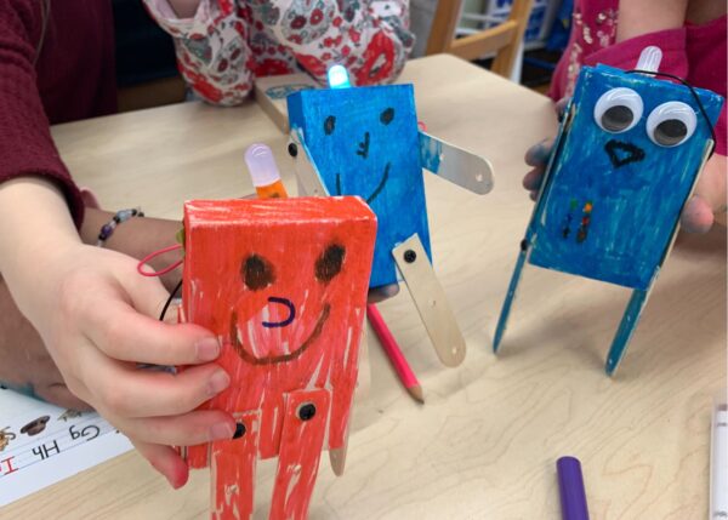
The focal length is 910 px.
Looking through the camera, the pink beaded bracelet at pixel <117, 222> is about 52 cm away.
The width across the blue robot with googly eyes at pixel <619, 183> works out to 7 cm.
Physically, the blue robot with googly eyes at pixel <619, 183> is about 17 cm in length.
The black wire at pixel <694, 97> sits 43 cm from the camera.
